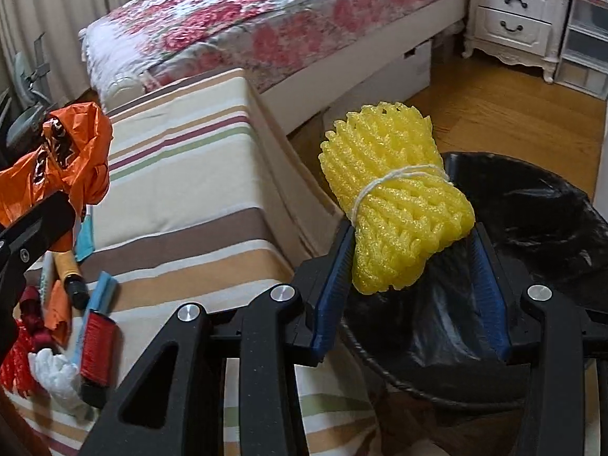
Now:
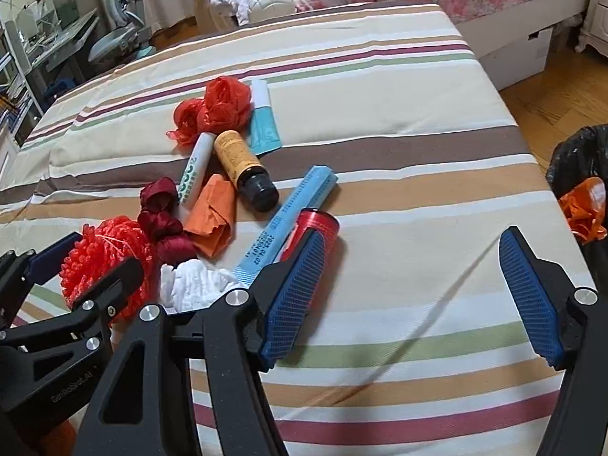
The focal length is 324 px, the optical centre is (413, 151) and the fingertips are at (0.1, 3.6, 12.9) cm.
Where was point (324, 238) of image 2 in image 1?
[100, 333]
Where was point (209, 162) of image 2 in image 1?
[52, 271]
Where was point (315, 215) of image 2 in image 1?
[93, 316]
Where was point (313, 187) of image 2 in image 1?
[100, 290]
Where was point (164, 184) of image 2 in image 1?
[29, 293]
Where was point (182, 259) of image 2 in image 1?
[41, 348]
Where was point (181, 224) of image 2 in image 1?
[43, 321]
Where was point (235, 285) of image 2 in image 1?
[67, 366]
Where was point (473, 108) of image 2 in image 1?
[222, 194]
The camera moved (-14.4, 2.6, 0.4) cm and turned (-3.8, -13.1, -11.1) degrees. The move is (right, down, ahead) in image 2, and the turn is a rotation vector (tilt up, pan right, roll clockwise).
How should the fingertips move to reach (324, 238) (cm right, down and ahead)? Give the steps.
Same point in image 1: (100, 333)
Lens distortion: too large to triangulate
Estimated depth ≈ 15.1 cm
Right of the camera ≈ -4.3 cm
Down from the camera ≈ 4.3 cm
Offset = (right, down, depth) − fingertips = (-4.3, 4.3, 15.1) − (0.1, 3.6, 12.9) = (-4.4, 0.7, 2.2) cm
Is that point where the fingertips would close? no
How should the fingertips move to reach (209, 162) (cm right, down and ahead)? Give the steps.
Same point in image 1: (52, 271)
Lens distortion: too large to triangulate
Estimated depth ≈ 19.9 cm
Right of the camera ≈ -14.7 cm
Down from the camera ≈ 0.8 cm
Offset = (right, down, depth) − fingertips = (-14.7, 0.8, 19.9) − (0.1, 3.6, 12.9) = (-14.8, -2.8, 7.0) cm
Is that point where the fingertips would close? no
